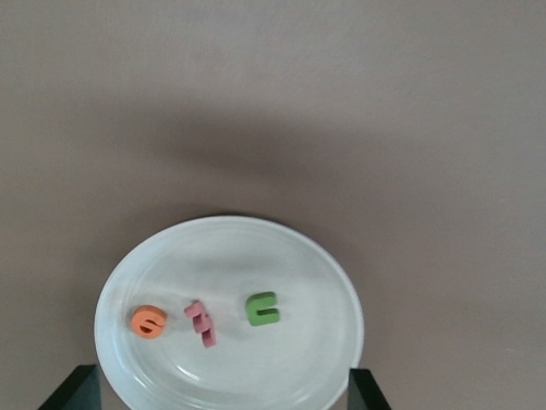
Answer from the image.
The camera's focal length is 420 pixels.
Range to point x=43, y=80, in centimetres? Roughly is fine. 28
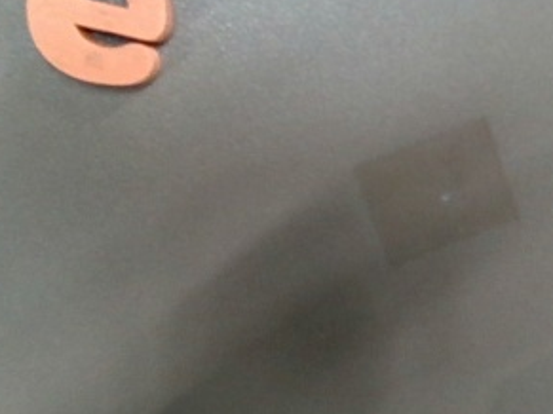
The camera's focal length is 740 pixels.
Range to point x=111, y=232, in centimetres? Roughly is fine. 16
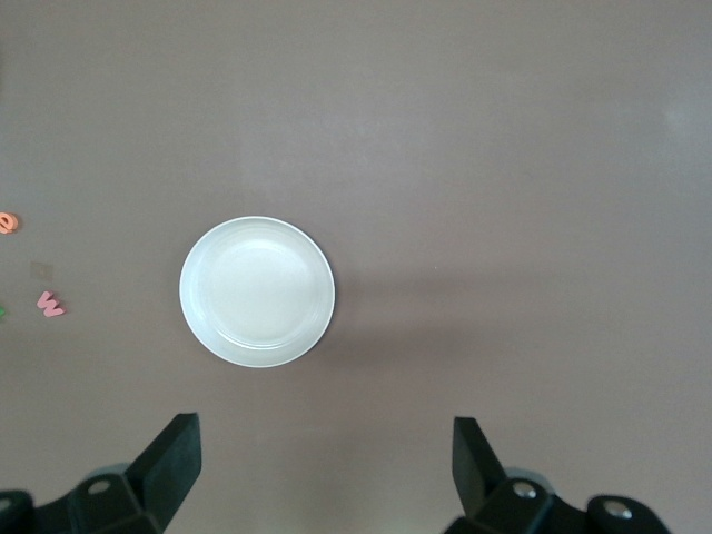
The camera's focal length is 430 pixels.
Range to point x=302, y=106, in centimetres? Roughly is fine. 54
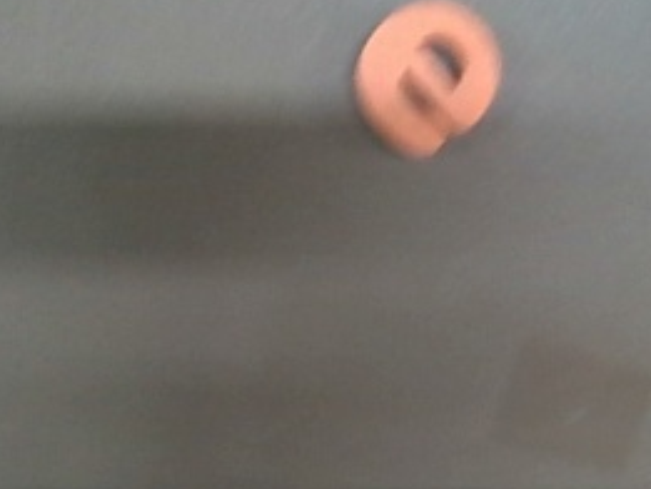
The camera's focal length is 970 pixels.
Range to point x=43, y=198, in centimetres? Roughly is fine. 19
